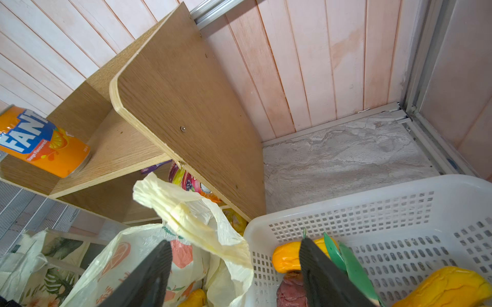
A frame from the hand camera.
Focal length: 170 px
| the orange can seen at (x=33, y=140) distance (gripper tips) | 34.2cm |
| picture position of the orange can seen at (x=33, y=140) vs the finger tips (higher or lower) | higher |
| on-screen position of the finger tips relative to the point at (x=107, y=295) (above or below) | above |
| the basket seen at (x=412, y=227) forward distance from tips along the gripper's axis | 13.8cm |
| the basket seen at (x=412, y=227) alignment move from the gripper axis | right 30.3cm; down 15.0cm |
